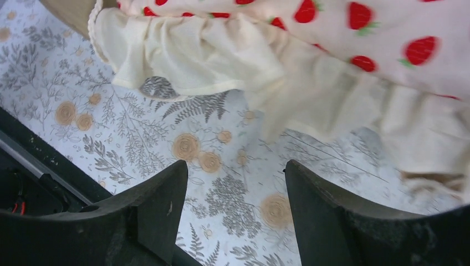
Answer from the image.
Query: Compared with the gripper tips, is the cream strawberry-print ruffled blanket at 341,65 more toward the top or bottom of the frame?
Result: Top
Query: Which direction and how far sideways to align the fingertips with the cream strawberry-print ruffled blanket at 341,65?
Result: Right by 75 millimetres
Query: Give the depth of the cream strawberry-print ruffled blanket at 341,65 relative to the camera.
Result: 170 millimetres
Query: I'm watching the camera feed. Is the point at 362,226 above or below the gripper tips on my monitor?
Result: Below
